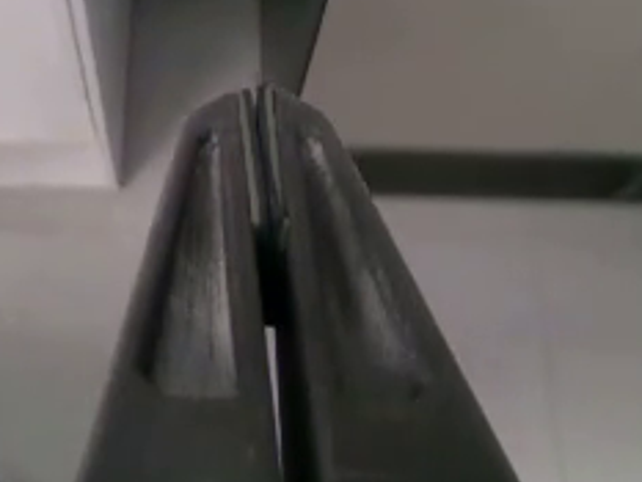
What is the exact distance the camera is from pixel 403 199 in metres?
1.035

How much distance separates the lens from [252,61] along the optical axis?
1.026 meters

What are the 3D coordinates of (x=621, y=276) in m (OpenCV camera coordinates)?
(0.324, 0.036, 1.059)

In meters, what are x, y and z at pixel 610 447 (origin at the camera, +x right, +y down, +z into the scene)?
(0.298, 0.215, 1.024)

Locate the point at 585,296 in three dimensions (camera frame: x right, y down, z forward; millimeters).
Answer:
(283, 57, 1049)

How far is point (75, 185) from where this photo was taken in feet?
3.115

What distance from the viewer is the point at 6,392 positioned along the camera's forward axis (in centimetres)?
89.7

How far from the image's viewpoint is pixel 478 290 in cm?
102.3

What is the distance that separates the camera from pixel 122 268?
0.937 metres

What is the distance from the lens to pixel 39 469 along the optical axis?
2.930 feet

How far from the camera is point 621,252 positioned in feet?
3.494

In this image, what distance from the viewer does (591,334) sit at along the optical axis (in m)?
1.041

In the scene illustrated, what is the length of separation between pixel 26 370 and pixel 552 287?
573mm
